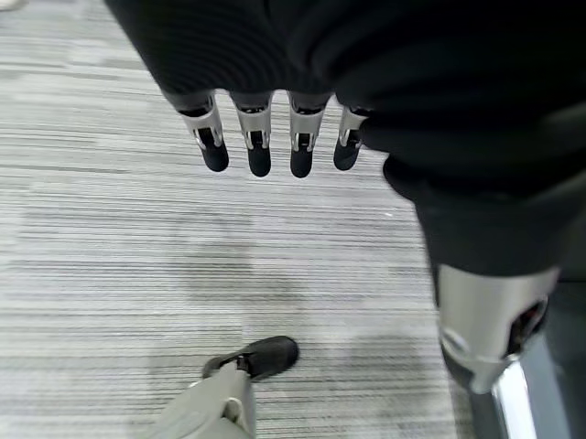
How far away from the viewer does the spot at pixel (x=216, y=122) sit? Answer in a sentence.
From the lens, the spot at pixel (x=216, y=122) is about 14.8 cm away.
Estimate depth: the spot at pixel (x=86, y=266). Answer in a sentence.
Seen from the camera, the spot at pixel (x=86, y=266) lies at a depth of 57.8 cm.
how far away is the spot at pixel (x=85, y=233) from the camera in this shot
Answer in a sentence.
The camera sees the spot at pixel (x=85, y=233) at a depth of 59.9 cm.
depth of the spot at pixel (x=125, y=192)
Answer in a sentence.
The camera's distance to the spot at pixel (x=125, y=192) comes out to 64.1 cm.
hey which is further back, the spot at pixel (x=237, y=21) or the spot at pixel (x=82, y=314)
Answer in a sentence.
Between the spot at pixel (x=82, y=314) and the spot at pixel (x=237, y=21), the one that lies farther from the camera is the spot at pixel (x=82, y=314).
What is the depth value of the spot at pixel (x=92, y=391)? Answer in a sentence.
Seen from the camera, the spot at pixel (x=92, y=391) lies at a depth of 51.1 cm.
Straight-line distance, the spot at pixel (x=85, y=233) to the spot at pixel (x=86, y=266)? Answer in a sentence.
The distance separating the spot at pixel (x=85, y=233) and the spot at pixel (x=86, y=266) is roughly 7.2 cm.
